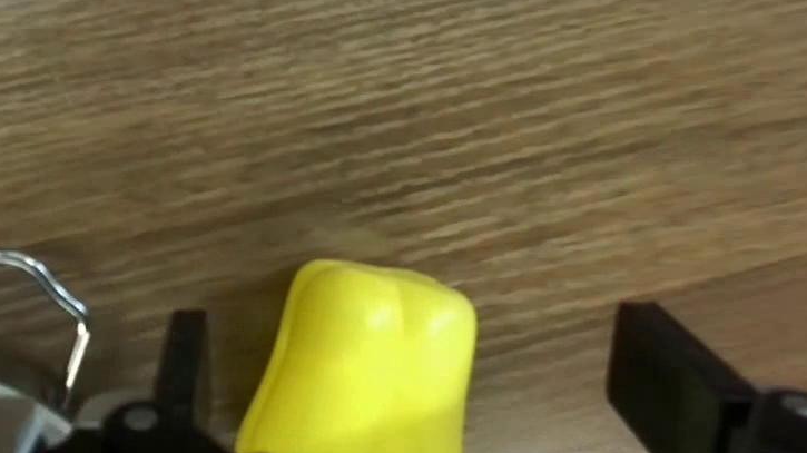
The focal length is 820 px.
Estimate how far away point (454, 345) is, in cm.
16.5
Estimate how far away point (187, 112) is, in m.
0.181
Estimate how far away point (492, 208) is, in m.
0.201
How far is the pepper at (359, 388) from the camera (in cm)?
16.8
